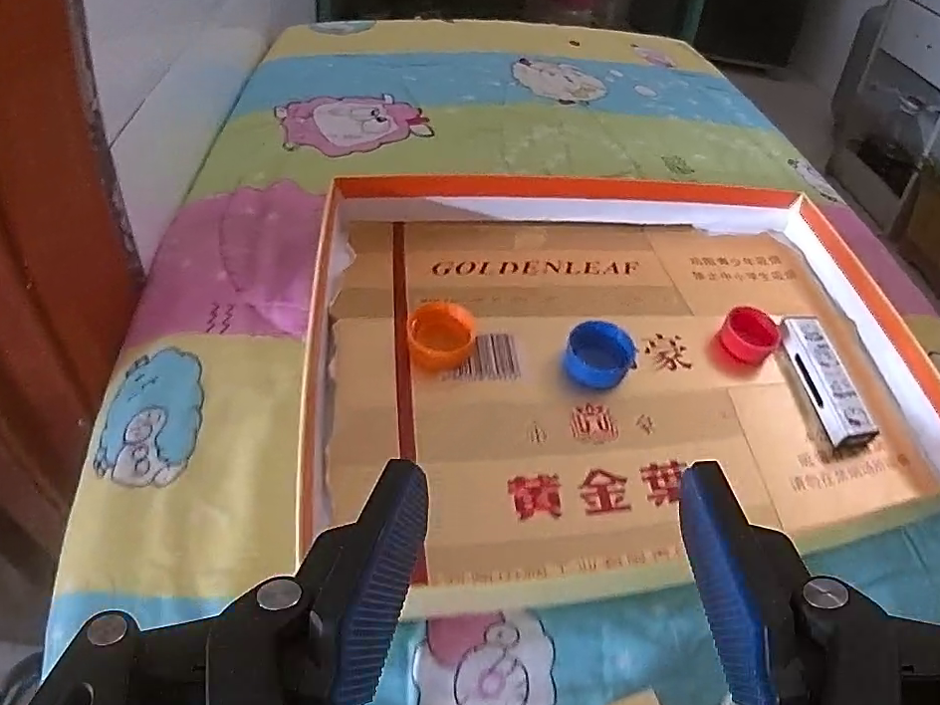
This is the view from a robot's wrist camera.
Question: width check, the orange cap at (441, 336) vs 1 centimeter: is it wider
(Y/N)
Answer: Y.

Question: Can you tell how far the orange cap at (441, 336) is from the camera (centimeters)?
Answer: 27.2 centimeters.

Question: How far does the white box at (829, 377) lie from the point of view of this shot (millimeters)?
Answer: 289 millimeters.

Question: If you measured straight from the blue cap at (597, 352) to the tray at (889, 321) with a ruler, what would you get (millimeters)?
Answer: 173 millimeters.

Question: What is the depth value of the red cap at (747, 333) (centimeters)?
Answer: 31.4 centimeters.

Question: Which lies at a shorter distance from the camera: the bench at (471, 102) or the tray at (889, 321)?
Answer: The tray.

